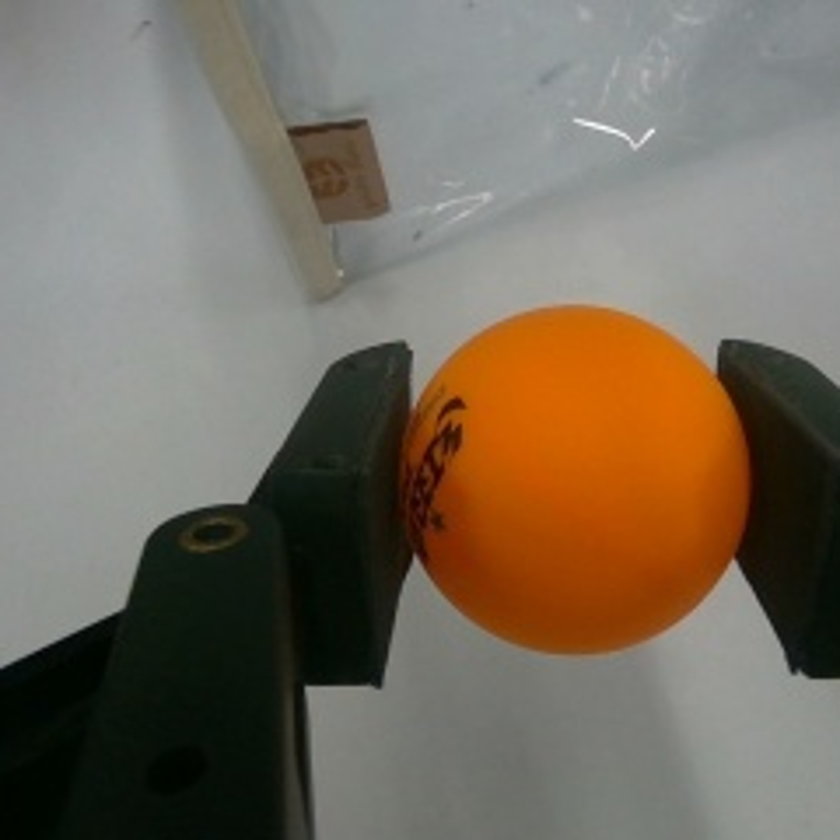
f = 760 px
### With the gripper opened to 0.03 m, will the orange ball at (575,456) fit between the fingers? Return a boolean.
False

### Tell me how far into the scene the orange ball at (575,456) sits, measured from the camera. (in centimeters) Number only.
8.3

